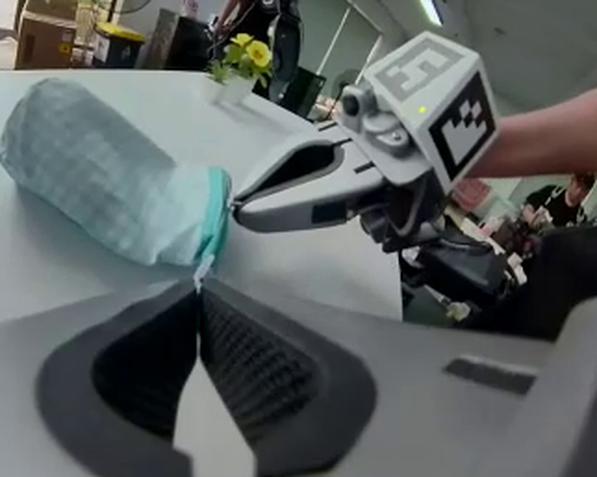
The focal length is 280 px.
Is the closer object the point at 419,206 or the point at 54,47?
the point at 419,206

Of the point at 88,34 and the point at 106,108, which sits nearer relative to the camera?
the point at 106,108

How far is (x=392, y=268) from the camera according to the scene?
0.371 m

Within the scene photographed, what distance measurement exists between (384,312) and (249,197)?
0.182 metres

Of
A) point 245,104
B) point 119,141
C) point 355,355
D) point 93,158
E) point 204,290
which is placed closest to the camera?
point 355,355

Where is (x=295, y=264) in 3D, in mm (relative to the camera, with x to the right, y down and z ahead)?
(-2, 24, 275)

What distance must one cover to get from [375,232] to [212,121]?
331 millimetres

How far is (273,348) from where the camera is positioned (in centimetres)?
7.9

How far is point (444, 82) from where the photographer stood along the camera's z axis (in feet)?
0.509

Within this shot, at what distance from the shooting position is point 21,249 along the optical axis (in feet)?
0.399

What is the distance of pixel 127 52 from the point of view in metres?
1.681

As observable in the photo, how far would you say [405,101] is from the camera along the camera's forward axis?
0.551 feet

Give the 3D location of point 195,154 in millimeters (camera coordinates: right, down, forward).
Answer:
(-124, -100, 319)

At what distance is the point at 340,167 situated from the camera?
19.9 centimetres

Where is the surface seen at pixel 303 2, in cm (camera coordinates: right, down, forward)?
(33.7, -336.3, 328.2)

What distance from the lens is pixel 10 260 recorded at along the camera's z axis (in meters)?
0.113

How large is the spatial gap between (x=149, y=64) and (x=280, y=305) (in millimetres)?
2924

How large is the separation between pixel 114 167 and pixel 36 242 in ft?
0.247

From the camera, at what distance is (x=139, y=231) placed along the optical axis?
172 millimetres

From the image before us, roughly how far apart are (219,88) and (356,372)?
1.829 ft

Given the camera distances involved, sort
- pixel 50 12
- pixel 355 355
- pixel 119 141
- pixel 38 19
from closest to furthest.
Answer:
pixel 355 355 → pixel 119 141 → pixel 38 19 → pixel 50 12

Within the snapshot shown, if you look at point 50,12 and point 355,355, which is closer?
point 355,355

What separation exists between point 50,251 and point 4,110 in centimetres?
20.5
